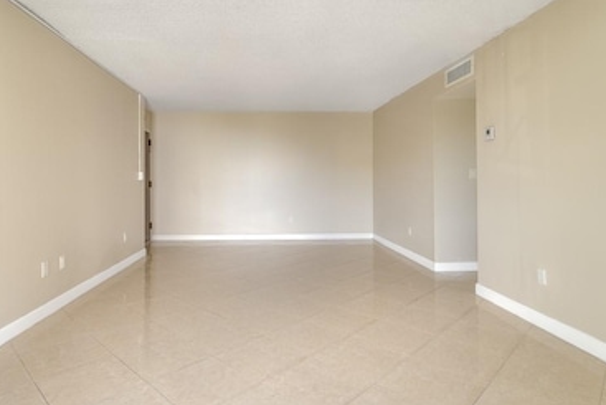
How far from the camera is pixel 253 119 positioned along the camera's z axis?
6.31 metres

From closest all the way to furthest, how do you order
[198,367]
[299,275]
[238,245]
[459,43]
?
[198,367] < [459,43] < [299,275] < [238,245]

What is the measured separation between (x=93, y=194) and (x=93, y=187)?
7 cm

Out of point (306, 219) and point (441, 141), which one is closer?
point (441, 141)

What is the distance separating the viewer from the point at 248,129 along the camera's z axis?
248 inches

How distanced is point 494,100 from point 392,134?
2.48 meters

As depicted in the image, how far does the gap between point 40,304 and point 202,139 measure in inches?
161

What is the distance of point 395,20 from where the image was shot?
273 centimetres

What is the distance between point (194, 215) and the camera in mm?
6253

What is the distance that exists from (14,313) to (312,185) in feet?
16.3

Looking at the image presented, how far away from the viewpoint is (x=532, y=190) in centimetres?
289

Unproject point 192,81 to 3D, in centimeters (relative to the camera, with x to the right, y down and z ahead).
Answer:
(-148, -159, 414)

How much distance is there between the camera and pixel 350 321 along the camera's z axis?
287cm

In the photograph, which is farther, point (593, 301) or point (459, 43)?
point (459, 43)

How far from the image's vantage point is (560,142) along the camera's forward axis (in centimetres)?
262

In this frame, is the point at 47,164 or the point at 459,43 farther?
the point at 459,43

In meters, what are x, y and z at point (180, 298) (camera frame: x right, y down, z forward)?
(-1.24, 0.91, 3.28)

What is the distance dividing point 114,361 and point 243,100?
417 centimetres

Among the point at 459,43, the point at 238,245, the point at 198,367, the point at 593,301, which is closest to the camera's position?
the point at 198,367

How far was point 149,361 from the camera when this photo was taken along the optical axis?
2.11m

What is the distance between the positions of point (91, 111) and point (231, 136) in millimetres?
3105

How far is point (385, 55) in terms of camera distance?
3.55 m

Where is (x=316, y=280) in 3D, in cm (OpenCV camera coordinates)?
(10, 87, 404)
